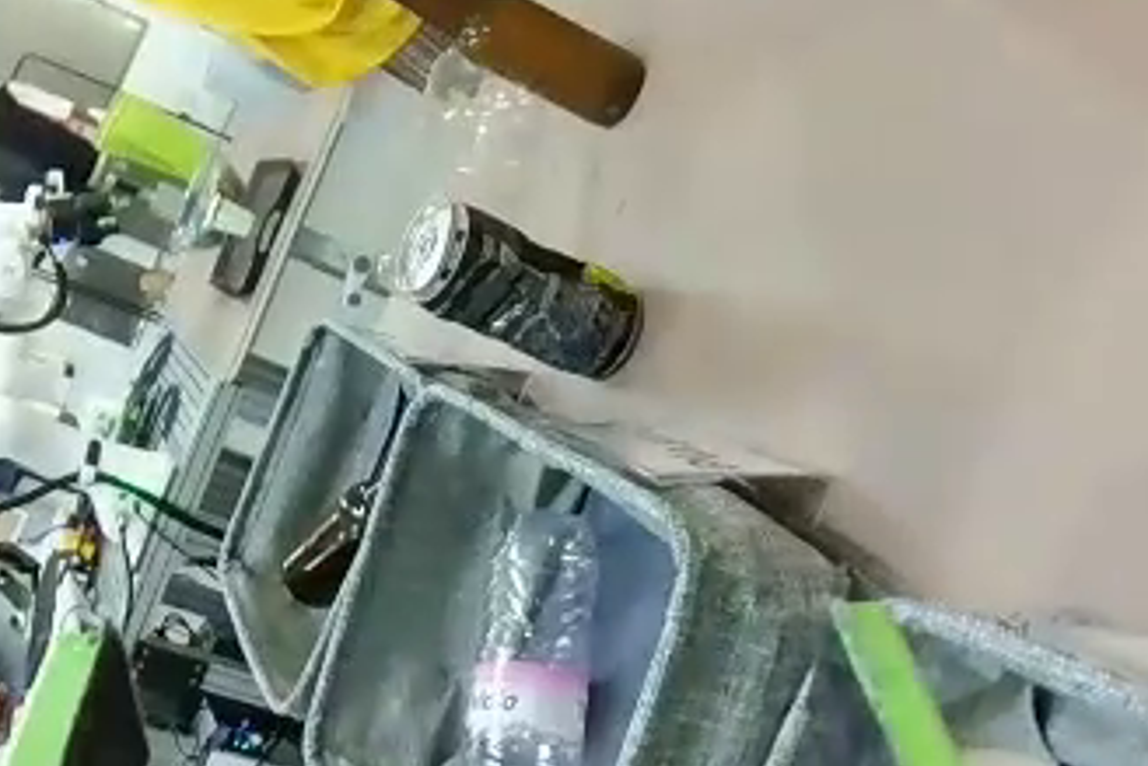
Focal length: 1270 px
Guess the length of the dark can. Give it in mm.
136

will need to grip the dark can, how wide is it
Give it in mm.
54

